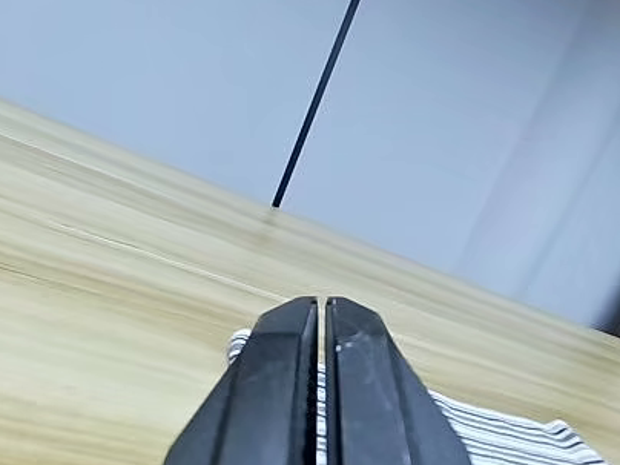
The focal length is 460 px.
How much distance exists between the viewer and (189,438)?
6.1 cm

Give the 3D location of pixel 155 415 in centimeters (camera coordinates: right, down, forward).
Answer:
(-7.1, 8.4, 21.0)

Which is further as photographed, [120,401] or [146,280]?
[146,280]

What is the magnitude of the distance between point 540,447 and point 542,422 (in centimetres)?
5.1

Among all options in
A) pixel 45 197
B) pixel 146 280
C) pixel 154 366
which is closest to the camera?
pixel 154 366

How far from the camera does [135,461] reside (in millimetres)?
180

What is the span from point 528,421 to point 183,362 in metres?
0.27

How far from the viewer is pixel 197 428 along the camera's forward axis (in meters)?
0.06

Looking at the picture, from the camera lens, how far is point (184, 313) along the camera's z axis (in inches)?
12.62

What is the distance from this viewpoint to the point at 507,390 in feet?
1.30

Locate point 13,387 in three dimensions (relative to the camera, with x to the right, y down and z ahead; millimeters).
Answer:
(-125, 66, 198)

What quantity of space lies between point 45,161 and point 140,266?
0.927ft

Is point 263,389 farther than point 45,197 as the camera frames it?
No

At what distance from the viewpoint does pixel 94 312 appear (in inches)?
11.08

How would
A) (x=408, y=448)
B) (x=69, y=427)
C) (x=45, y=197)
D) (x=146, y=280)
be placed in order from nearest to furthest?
(x=408, y=448) < (x=69, y=427) < (x=146, y=280) < (x=45, y=197)

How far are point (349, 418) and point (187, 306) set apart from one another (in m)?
0.29

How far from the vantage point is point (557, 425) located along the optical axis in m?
0.36

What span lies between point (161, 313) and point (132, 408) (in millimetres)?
104

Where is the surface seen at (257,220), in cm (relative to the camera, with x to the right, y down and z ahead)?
(-7.7, -1.7, 69.3)

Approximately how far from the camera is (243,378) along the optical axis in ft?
0.22

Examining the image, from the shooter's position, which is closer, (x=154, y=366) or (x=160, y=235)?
(x=154, y=366)

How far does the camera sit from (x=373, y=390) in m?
0.07

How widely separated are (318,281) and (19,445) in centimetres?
36.5
